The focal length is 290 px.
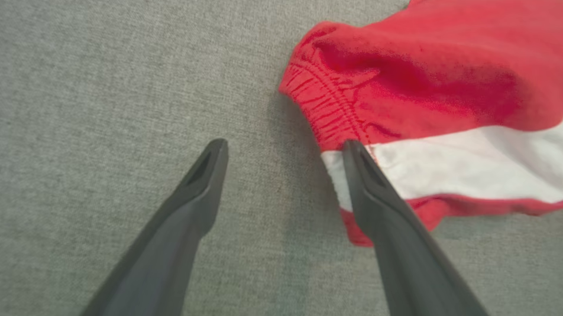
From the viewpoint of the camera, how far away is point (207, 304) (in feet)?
0.372

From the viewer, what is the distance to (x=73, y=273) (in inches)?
3.92

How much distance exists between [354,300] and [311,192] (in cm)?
5.2

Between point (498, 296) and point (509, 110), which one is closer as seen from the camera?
point (509, 110)

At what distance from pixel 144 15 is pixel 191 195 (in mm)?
95

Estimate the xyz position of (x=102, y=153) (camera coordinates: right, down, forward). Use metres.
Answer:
(-0.068, -0.002, 0.107)

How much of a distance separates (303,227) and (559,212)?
7.48 inches

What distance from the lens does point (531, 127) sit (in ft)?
0.387

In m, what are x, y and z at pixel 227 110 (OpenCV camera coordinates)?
(-0.024, -0.022, 0.127)

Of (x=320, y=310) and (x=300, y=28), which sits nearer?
(x=320, y=310)

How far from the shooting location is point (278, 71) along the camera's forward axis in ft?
0.458

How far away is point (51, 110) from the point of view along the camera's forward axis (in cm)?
10.3

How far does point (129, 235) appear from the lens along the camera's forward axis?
0.107m

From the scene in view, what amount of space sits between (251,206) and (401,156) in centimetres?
6.4

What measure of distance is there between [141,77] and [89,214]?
58 mm

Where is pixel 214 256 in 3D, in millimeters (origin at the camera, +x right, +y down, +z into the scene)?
(-26, 39, 116)

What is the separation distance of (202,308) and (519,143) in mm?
148

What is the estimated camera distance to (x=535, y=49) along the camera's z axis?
12.0 cm

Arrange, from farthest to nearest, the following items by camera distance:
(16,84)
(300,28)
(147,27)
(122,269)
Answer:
(300,28) > (147,27) > (16,84) > (122,269)

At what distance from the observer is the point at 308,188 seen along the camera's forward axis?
0.439 feet

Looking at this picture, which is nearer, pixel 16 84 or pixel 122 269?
pixel 122 269

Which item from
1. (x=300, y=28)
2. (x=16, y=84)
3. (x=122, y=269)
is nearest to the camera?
(x=122, y=269)

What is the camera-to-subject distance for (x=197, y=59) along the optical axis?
0.127m
